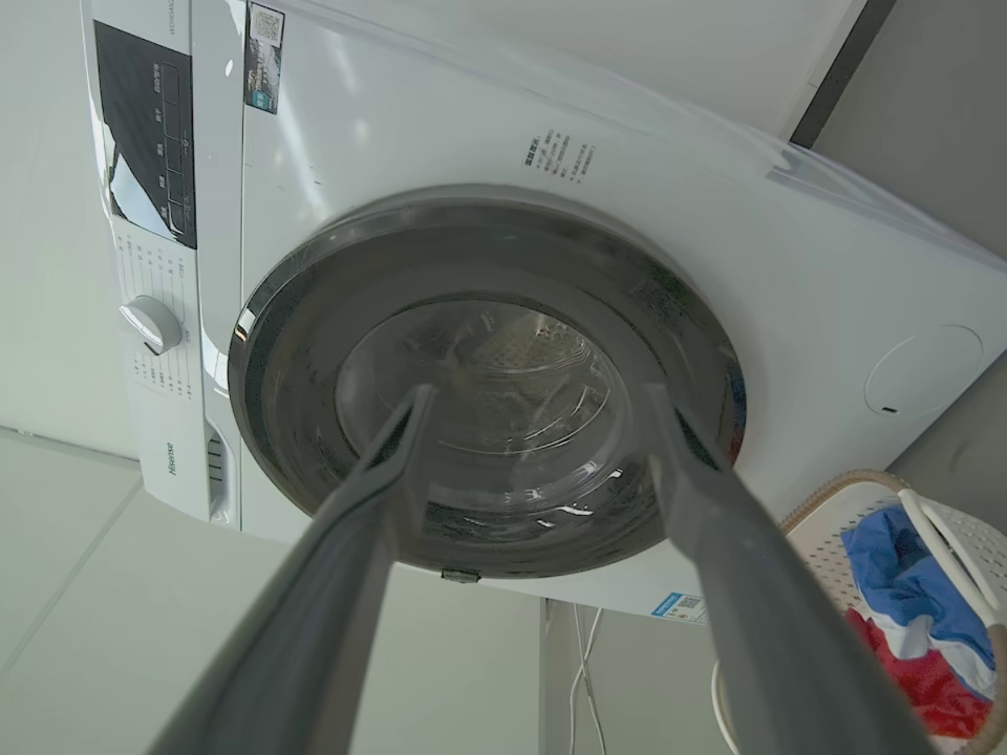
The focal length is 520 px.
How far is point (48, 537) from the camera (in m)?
1.456
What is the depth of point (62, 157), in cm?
117.5
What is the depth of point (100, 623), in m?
1.287
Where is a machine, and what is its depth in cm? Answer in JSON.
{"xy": [418, 208], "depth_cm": 35.9}
